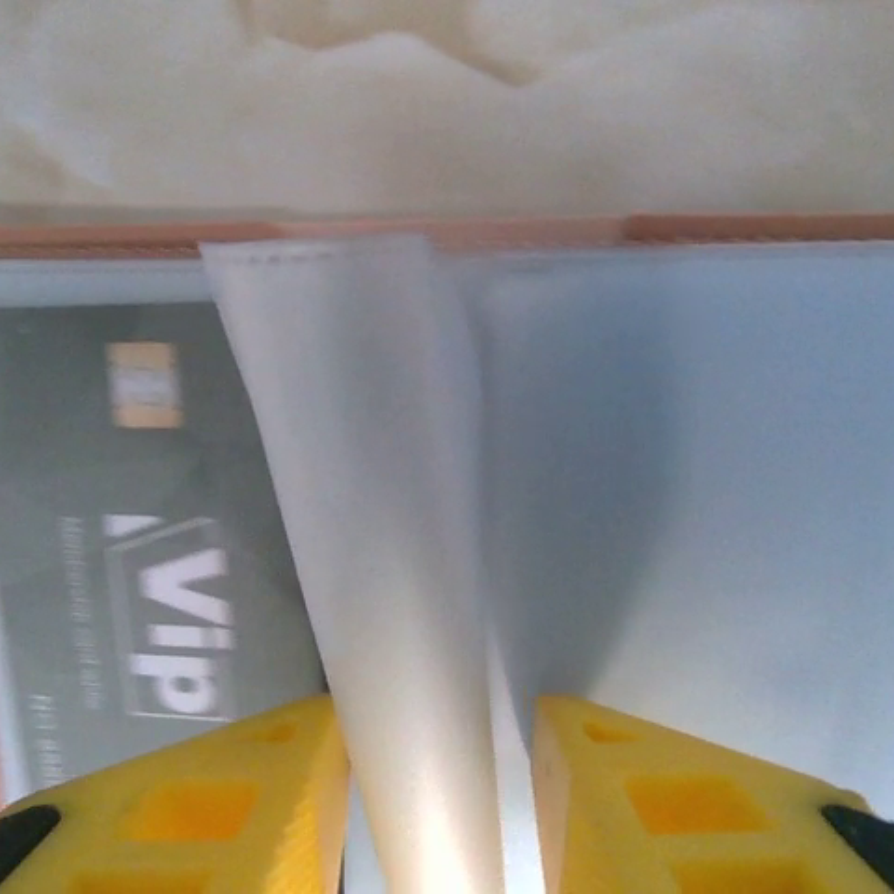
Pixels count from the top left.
### Left or right: which way must the jaws travel to line up with the dark grey credit card seen at (x=142, y=582)? Reply in plain English.
In this image, the dark grey credit card seen at (x=142, y=582) sits on the gripper's left.

### Give me the range from the camera to the dark grey credit card seen at (x=142, y=582). Reply in plain English.
By my estimate, the dark grey credit card seen at (x=142, y=582) is 0.110 m from the camera.

